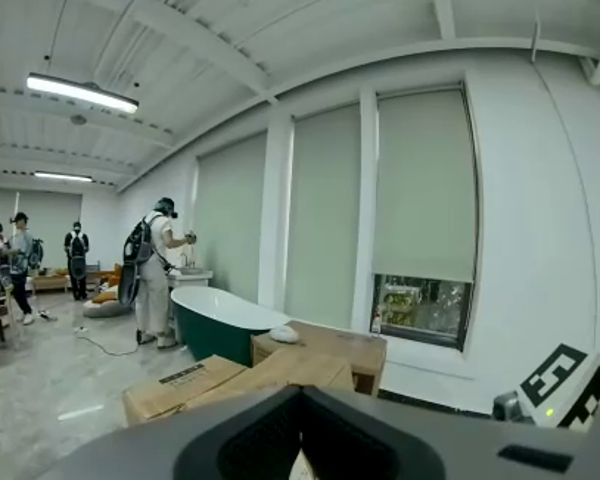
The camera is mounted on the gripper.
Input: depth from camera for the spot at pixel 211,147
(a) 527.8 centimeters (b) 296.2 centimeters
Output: b
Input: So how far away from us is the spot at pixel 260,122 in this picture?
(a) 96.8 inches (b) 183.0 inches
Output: a
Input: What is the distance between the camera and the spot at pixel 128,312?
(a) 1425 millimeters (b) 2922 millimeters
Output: b
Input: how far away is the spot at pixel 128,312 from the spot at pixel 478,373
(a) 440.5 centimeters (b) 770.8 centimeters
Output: a
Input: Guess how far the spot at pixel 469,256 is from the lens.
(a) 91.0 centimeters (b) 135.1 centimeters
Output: b
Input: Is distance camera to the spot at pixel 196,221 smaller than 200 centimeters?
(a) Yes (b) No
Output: b
